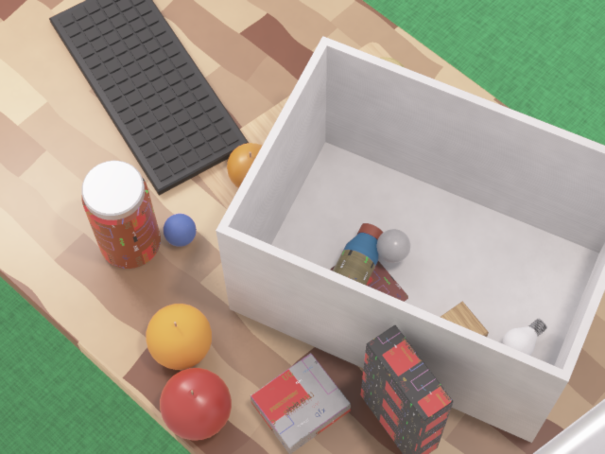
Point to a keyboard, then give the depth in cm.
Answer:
(149, 88), 156.2 cm

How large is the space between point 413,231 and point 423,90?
0.216 m

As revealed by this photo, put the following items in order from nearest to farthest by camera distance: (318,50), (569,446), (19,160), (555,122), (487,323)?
1. (569,446)
2. (318,50)
3. (487,323)
4. (19,160)
5. (555,122)

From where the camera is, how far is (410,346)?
124.3 cm

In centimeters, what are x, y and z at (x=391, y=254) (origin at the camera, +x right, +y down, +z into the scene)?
(10.4, 3.2, 142.3)

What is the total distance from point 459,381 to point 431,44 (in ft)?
4.898

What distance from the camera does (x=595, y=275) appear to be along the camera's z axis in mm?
1339

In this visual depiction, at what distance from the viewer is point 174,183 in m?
1.510

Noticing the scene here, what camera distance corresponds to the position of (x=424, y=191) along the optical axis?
1.512 meters

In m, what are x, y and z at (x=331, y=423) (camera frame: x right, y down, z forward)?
(0.032, 0.221, 1.384)

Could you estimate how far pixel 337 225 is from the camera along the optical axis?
4.899 feet

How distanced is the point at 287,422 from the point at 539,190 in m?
0.390

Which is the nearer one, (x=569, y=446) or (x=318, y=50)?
(x=569, y=446)

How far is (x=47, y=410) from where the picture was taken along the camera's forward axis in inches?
92.39

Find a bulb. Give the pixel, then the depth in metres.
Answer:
(525, 337), 1.392 metres

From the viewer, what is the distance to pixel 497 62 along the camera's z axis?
8.760 ft

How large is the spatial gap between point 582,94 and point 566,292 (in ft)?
4.164

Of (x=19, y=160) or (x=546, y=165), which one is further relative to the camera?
(x=19, y=160)

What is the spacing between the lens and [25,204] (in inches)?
59.56
